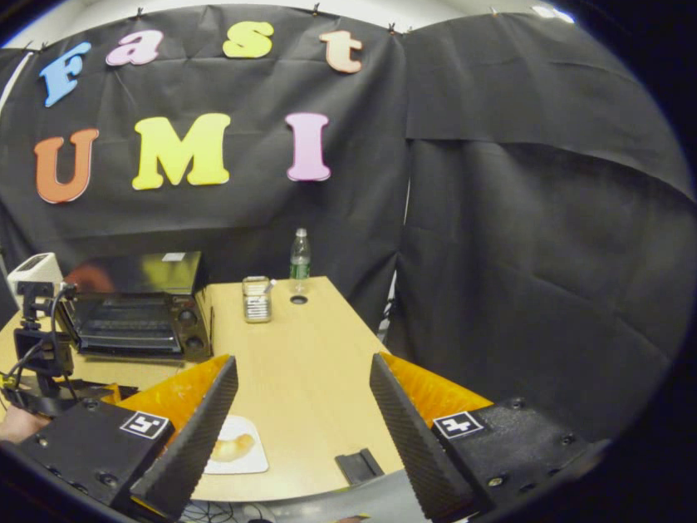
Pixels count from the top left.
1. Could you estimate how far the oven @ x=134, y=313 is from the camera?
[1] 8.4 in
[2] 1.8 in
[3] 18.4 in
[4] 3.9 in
[3] 18.4 in
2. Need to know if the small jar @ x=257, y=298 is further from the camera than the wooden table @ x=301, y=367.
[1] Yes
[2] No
[1] Yes
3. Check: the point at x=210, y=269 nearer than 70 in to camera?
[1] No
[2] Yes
[2] Yes
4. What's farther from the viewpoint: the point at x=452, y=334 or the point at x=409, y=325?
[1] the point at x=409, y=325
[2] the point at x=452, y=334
[1] the point at x=409, y=325
